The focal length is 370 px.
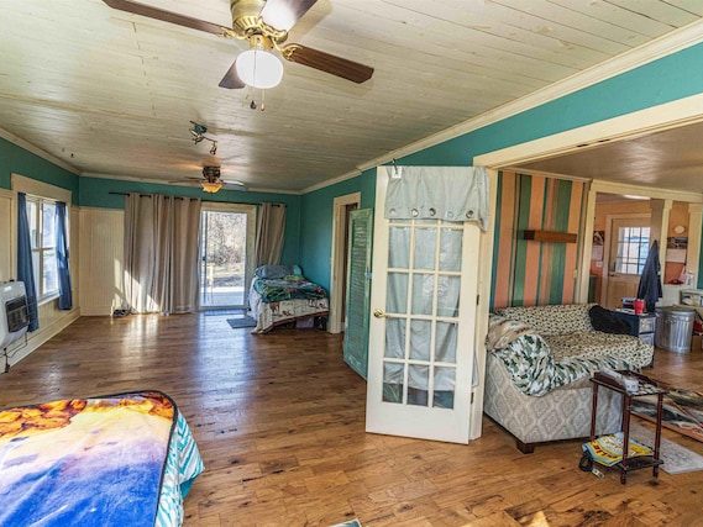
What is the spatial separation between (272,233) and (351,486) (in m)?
5.93

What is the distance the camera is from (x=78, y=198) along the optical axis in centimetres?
642

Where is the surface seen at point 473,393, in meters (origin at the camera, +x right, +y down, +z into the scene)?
(0.94, 1.00, 2.90)

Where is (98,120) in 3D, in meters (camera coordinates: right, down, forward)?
(-2.24, -1.27, 3.27)

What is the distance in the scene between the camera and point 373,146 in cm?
384

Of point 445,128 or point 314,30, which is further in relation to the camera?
point 445,128

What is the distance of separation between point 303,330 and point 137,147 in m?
3.54

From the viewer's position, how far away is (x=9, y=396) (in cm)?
331

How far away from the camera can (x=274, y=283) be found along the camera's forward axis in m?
6.57

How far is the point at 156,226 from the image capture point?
6.81 metres

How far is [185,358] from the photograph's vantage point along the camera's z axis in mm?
4544

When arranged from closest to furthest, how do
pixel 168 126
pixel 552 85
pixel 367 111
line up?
pixel 552 85
pixel 367 111
pixel 168 126

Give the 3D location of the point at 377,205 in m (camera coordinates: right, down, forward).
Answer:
(0.21, -0.47, 3.01)

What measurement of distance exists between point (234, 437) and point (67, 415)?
1.24 m

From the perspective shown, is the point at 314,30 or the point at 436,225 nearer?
the point at 314,30

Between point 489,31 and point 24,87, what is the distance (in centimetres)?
305

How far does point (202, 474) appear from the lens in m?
2.38

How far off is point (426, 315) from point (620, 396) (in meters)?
1.75

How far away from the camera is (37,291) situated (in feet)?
16.1

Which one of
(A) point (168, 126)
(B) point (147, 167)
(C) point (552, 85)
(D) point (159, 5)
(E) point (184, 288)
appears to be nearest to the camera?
(D) point (159, 5)

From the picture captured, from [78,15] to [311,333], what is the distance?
492cm

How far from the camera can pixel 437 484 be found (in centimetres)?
238

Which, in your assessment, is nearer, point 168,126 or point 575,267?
point 168,126
